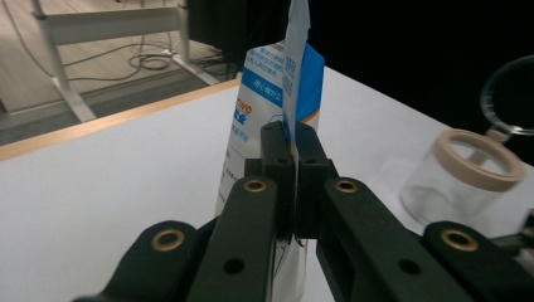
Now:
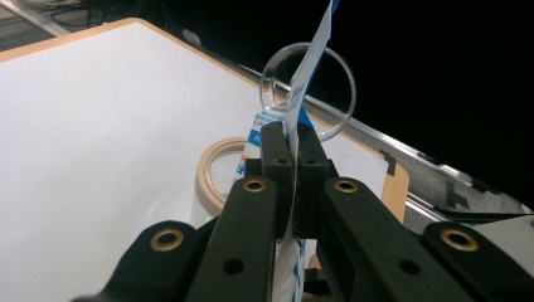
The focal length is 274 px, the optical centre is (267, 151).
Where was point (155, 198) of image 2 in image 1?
[369, 177]
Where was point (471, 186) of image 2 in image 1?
out of view
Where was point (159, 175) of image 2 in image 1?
[366, 163]
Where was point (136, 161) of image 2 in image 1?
[347, 151]
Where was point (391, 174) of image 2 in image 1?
out of view
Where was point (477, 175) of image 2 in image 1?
out of view
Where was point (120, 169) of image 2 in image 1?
[338, 154]
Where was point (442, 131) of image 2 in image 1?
out of view
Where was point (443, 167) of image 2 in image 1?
out of view
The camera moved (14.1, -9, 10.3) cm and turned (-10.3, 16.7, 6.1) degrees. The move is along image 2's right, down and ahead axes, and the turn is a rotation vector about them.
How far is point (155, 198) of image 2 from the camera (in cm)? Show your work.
Same point in image 1: (369, 177)
Lens distortion: small
With the camera's turn undone = (369, 177) rotated by (10.3, -16.7, -6.1) degrees = (284, 121)
Disparity in x = 284 - 155 = 129 px
Pixels from centre = 284 - 267 = 17 px
Depth = (focal length · move right - pixels from centre · move ahead) / disparity = (274 · 14.1 - 17 · 10.3) / 129 = (3863.4 - 175.1) / 129 = 3688.3 / 129 = 28.6 cm
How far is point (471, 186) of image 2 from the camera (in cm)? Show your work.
Same point in image 1: out of view, so can't triangulate
Depth by eye ≈ 145.3 cm
